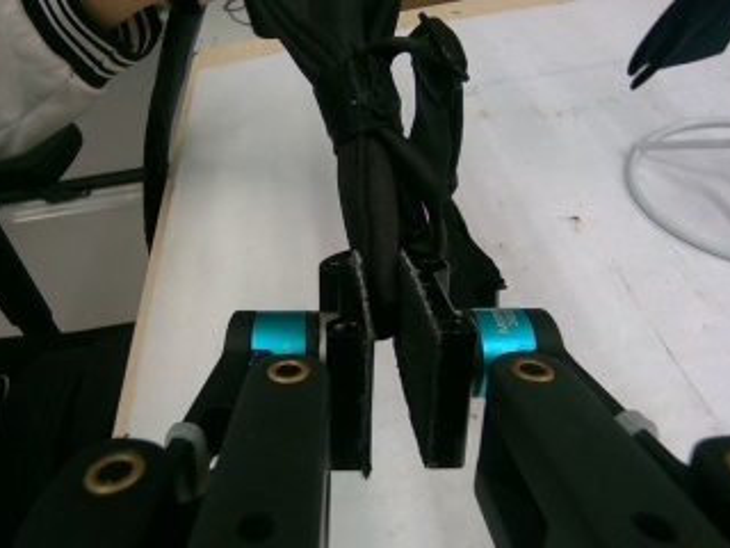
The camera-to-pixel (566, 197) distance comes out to 31.9 centimeters.
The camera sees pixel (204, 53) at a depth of 52.8 centimeters.
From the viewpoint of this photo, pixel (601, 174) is 33.0 centimeters away.
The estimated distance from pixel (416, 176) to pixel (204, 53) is 50.9 centimeters.
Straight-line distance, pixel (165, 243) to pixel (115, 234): 124.7 centimeters.
